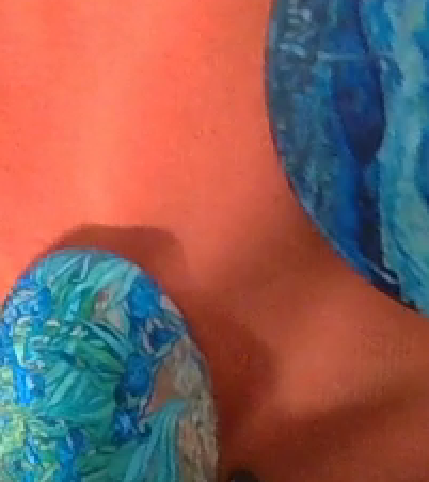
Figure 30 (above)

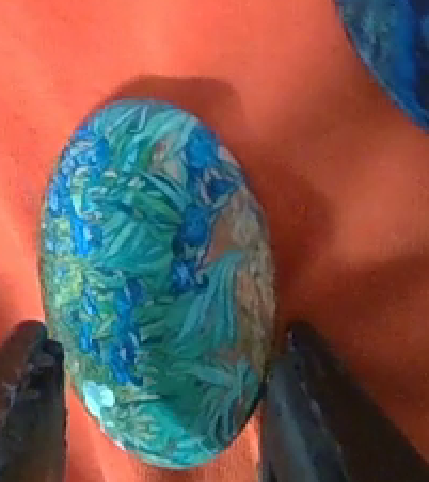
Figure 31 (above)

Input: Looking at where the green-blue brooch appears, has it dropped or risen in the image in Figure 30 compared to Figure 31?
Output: dropped
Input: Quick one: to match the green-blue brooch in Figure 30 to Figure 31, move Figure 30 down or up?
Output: up
